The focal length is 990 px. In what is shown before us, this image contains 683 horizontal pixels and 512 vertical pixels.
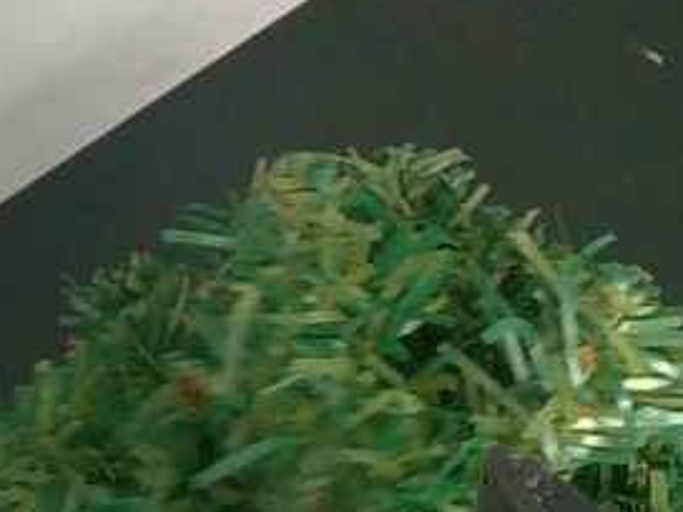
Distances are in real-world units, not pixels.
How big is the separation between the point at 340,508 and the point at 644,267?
332 millimetres

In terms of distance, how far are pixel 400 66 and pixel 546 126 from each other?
77 millimetres

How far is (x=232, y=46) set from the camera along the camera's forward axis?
502 millimetres

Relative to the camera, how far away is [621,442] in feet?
0.536

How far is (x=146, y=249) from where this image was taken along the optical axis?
1.492 feet

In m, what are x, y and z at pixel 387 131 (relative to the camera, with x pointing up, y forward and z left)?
(0.060, 0.480, -0.022)

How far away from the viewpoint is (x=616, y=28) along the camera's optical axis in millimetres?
503

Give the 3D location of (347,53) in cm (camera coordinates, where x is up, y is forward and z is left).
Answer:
(10.3, 50.0, -0.3)

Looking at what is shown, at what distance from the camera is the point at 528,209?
0.460 metres

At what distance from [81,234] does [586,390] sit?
33.9cm

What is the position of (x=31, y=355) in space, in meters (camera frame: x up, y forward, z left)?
(-0.045, 0.434, 0.139)

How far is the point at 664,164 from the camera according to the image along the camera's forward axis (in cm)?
46.9

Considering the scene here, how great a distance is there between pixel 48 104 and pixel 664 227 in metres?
0.283

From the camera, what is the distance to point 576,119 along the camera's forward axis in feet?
1.578

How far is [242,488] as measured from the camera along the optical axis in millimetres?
146

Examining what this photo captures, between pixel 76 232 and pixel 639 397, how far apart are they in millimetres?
342

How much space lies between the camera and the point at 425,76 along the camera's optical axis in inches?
19.43
